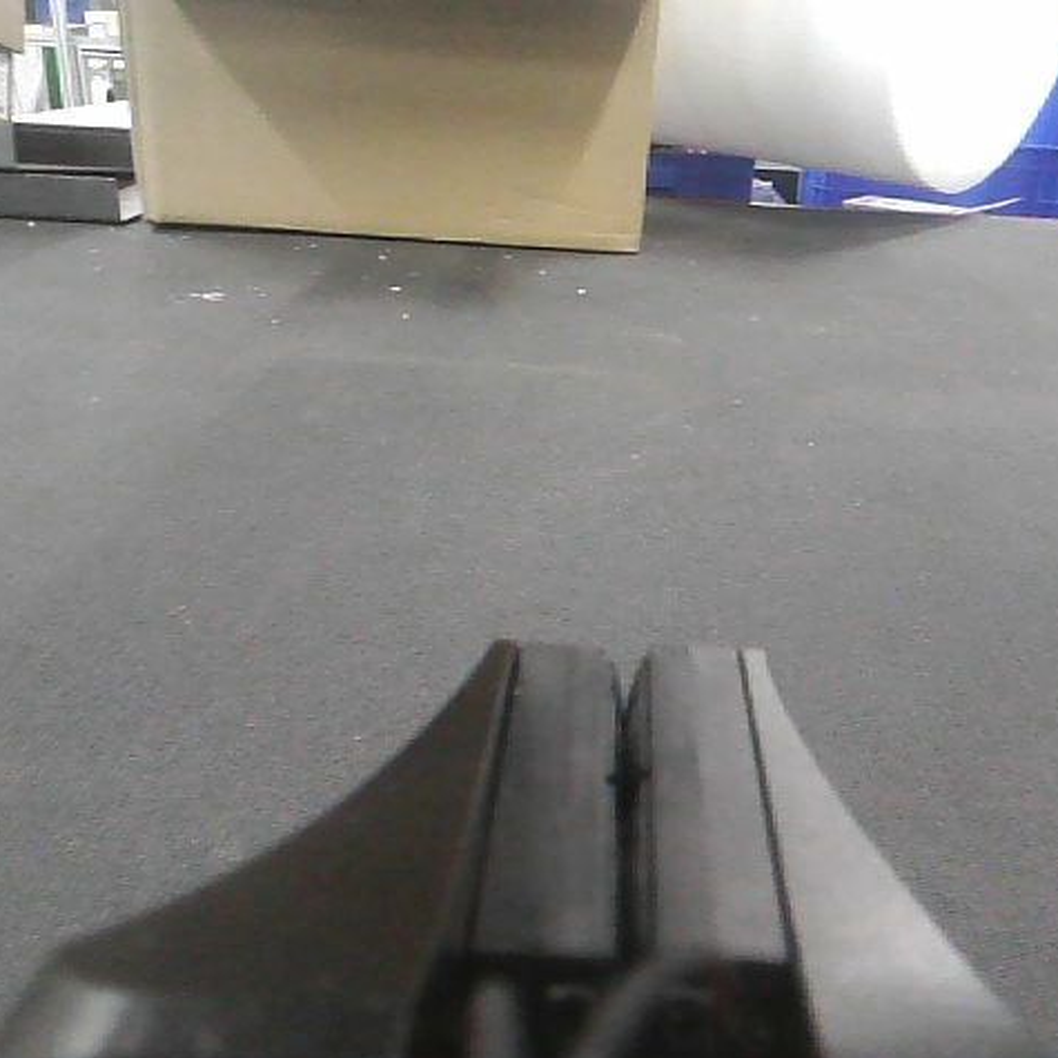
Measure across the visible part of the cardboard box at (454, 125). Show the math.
Real span ~ 42.8 cm
Edges: (136, 125), (649, 125)
Span in the image = 649 - 136 = 513 px
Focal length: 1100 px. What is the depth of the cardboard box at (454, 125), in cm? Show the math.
Distance = focal length * real span / span in the image = 1100 * 42.8 / 513 = 91.8 cm
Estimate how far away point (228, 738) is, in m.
0.324
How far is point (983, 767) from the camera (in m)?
0.335
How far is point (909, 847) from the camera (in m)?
0.301
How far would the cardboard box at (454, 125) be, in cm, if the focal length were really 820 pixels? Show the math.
Distance = focal length * real span / span in the image = 820 * 42.8 / 513 = 68.4 cm
